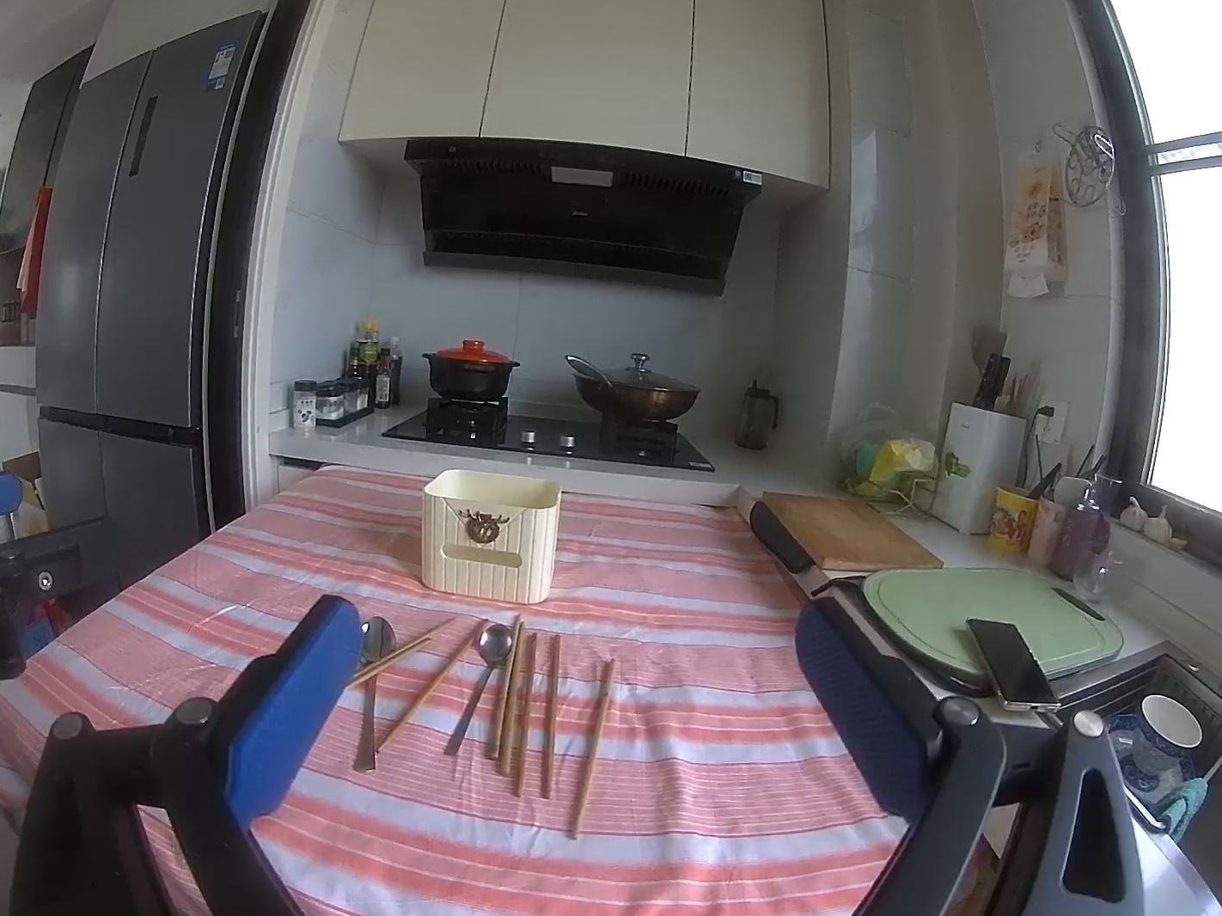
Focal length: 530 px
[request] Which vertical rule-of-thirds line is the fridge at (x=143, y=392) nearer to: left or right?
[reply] Left
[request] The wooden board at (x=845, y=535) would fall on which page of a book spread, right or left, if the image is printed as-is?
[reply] Right
